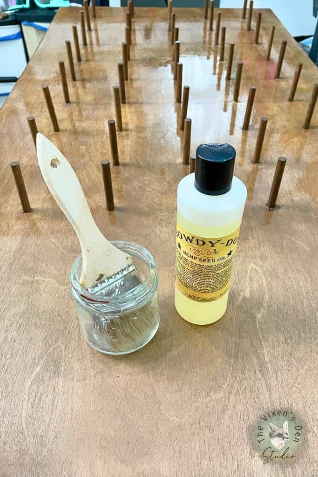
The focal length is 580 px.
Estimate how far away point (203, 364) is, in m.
0.520
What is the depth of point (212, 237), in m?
0.463
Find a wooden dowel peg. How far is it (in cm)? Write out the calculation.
Position in the image: (20, 186)
Edges: (14, 160), (27, 211)
Size in the image = √((27 - 14)² + (211 - 160)²) = 53 px
Real size ≈ 5.9 cm
Distance from the camera = focal length × real size / size in the image = 580 × 5.9 / 53 = 64.6 cm
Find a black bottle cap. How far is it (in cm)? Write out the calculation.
Position in the image: (214, 168)
Edges: (210, 195), (218, 144)
Size in the image = √((218 - 210)² + (195 - 144)²) = 52 px
Real size ≈ 3.9 cm
Distance from the camera = focal length × real size / size in the image = 580 × 3.9 / 52 = 43.5 cm
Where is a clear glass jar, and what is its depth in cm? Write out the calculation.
Position in the image: (120, 310)
Edges: (102, 352), (143, 247)
Size in the image = √((143 - 102)² + (352 - 247)²) = 113 px
Real size ≈ 10.0 cm
Distance from the camera = focal length × real size / size in the image = 580 × 10.0 / 113 = 51.3 cm
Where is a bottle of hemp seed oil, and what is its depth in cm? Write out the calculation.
Position in the image: (207, 234)
Edges: (197, 323), (217, 144)
Size in the image = √((217 - 197)² + (323 - 144)²) = 180 px
Real size ≈ 14.5 cm
Distance from the camera = focal length × real size / size in the image = 580 × 14.5 / 180 = 46.7 cm
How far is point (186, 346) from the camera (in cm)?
53.3
